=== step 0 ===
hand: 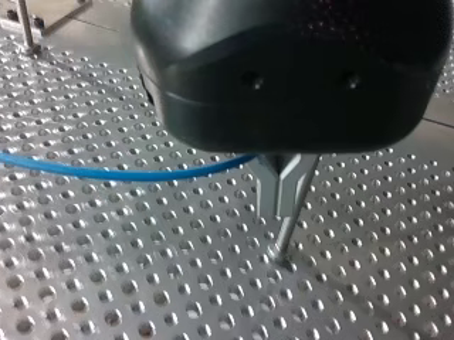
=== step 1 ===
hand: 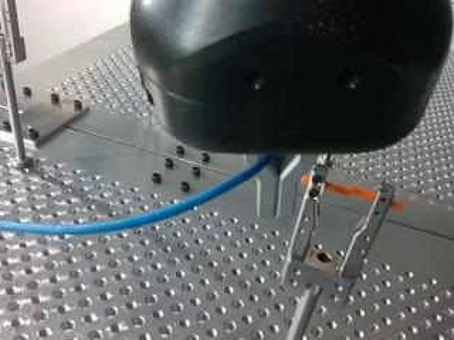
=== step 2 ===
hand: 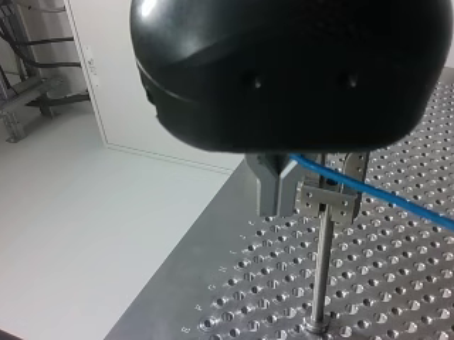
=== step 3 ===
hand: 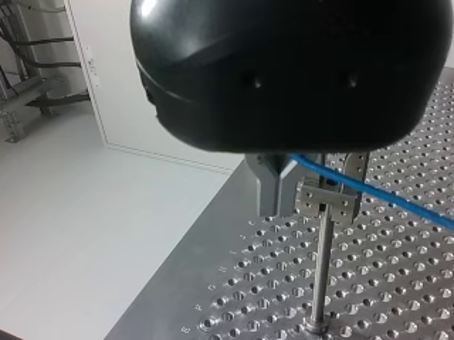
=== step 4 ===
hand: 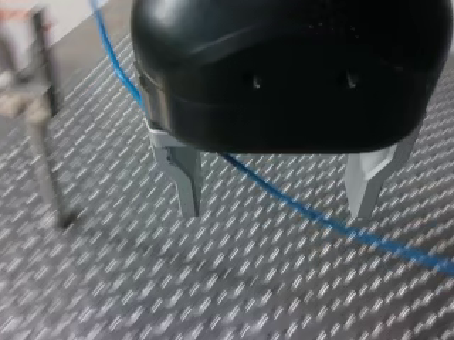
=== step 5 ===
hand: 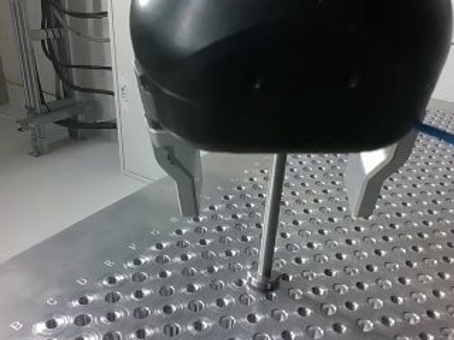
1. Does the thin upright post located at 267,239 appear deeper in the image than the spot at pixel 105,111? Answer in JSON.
{"value": false}
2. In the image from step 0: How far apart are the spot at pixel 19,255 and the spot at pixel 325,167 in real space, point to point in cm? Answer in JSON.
{"value_cm": 23.2}
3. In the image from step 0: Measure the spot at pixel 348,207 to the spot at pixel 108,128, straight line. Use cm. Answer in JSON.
{"value_cm": 20.2}
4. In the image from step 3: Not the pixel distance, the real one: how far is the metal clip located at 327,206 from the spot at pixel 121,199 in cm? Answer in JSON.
{"value_cm": 138.7}
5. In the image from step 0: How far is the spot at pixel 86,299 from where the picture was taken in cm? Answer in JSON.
{"value_cm": 24.7}
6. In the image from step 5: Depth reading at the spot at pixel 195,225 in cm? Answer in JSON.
{"value_cm": 30.0}
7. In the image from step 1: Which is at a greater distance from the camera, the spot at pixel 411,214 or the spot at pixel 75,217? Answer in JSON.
{"value": "spot at pixel 411,214"}
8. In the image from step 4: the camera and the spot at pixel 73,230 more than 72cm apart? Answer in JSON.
{"value": false}
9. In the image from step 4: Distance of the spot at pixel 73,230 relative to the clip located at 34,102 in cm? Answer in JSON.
{"value_cm": 11.3}
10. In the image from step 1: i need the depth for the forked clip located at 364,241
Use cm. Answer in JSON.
{"value_cm": 18.6}
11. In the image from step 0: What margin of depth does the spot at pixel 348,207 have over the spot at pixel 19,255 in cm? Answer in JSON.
{"value_cm": 6.4}
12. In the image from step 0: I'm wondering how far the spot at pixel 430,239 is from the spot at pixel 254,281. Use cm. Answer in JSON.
{"value_cm": 14.1}
